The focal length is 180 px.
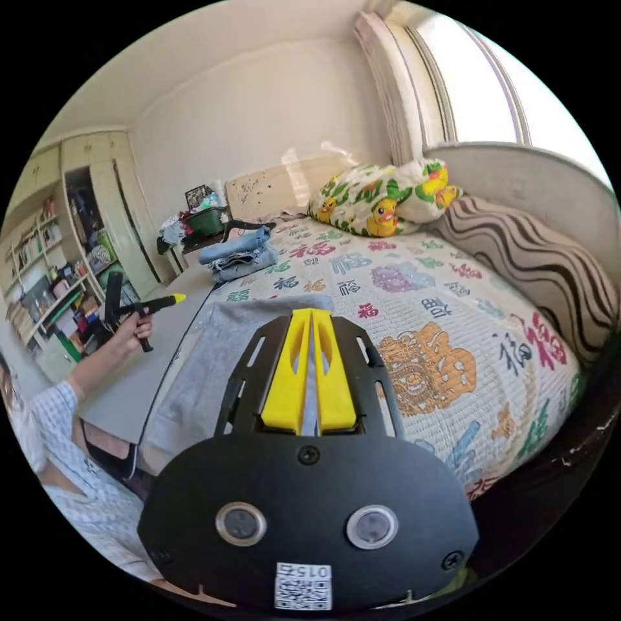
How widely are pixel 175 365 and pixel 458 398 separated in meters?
0.604

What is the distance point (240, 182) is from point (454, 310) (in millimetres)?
2486

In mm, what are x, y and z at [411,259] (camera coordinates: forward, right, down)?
(571, 367, -190)

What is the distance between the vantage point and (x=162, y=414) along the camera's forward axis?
282 mm

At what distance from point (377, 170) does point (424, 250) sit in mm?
751

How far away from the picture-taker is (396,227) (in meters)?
0.772

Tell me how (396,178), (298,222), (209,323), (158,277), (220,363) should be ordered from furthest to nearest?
(158,277), (298,222), (396,178), (209,323), (220,363)

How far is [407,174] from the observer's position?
630 millimetres

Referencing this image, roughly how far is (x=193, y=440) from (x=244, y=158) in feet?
8.613

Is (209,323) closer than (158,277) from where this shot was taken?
Yes

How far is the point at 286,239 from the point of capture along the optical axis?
1.122 m

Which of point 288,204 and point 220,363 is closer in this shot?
point 220,363

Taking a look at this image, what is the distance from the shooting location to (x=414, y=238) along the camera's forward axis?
72.7 cm

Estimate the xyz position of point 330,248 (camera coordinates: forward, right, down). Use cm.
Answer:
(81.0, 10.4, -30.3)

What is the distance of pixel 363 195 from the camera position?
90.2 centimetres

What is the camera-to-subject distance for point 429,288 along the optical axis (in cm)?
42.4

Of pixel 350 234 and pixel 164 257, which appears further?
pixel 164 257

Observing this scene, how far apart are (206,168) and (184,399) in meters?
2.710

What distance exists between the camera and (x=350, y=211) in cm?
95.2

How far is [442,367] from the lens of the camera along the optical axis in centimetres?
25.5

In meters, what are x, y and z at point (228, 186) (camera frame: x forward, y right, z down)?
(1.846, -1.011, -1.599)

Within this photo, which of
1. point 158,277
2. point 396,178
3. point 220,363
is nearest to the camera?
point 220,363

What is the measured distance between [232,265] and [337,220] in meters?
0.730
